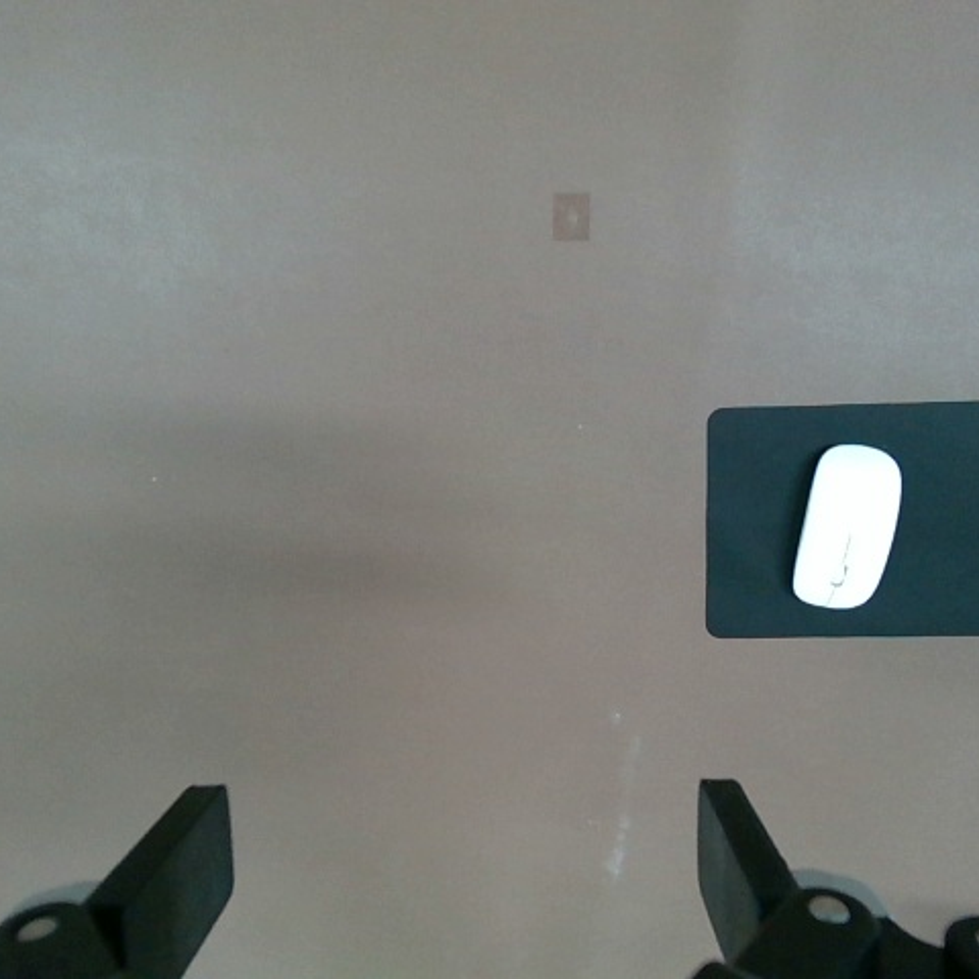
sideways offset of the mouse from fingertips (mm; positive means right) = 228
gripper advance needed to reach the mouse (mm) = 352
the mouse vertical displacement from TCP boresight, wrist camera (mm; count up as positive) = 27
